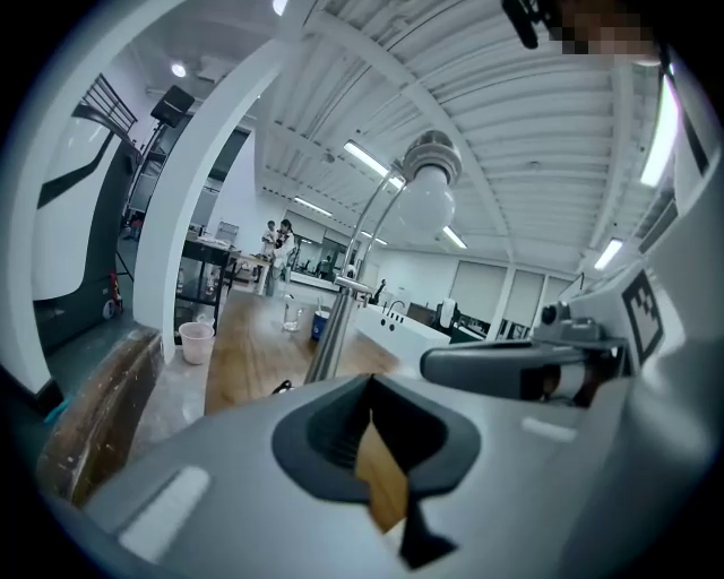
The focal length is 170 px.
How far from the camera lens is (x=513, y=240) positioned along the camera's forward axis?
9.680ft

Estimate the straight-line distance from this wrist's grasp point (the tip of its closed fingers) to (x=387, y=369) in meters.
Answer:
0.463

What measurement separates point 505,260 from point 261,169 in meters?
6.268

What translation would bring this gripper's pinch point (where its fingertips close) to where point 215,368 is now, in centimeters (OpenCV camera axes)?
(-30.2, 10.2, 14.4)

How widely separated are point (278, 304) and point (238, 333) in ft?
1.319

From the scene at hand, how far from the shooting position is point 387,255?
5.746 meters

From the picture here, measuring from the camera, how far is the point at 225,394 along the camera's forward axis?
213 mm

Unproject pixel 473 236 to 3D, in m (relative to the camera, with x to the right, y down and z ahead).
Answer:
(2.590, -1.256, 3.568)

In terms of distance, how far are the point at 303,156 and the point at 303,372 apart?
3.602m

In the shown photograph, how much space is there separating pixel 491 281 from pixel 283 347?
494.2 cm

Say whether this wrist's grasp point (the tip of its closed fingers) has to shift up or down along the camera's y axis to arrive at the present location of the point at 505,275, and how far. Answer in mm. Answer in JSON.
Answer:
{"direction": "up", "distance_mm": 415}

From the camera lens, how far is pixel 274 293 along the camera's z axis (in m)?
2.842

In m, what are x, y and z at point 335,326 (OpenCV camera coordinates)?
(-0.034, 0.042, 0.191)

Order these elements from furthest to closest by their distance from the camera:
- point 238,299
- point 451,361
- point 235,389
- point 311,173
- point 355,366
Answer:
point 311,173, point 238,299, point 355,366, point 235,389, point 451,361

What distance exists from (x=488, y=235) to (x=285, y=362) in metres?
4.340

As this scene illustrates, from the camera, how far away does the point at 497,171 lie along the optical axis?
5.242 feet

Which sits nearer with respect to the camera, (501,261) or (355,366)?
(355,366)

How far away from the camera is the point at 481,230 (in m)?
3.201

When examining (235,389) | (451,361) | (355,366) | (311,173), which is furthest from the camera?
(311,173)

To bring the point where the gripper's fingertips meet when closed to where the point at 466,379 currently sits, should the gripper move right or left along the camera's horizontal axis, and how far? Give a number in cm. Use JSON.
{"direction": "right", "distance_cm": 5.1}

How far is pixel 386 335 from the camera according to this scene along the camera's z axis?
2.345 meters

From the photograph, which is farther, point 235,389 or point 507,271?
point 507,271

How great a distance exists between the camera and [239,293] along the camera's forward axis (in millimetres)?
737

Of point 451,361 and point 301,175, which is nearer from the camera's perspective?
point 451,361

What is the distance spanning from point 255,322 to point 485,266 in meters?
5.085

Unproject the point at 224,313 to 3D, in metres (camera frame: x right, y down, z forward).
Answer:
(-0.481, 0.084, 0.485)

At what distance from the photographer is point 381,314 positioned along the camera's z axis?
8.126ft
